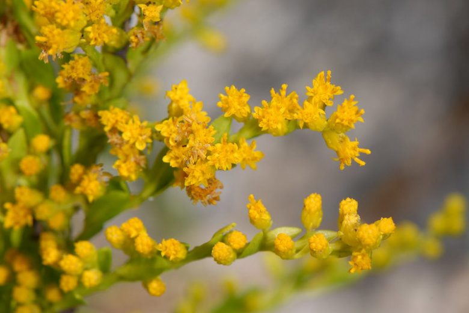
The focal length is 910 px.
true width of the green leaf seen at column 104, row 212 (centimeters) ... 0.4
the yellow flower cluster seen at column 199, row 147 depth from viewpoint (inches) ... 5.3
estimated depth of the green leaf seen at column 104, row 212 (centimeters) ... 15.3
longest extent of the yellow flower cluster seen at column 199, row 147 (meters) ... 0.016
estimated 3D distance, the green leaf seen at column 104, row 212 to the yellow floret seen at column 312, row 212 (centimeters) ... 3.6
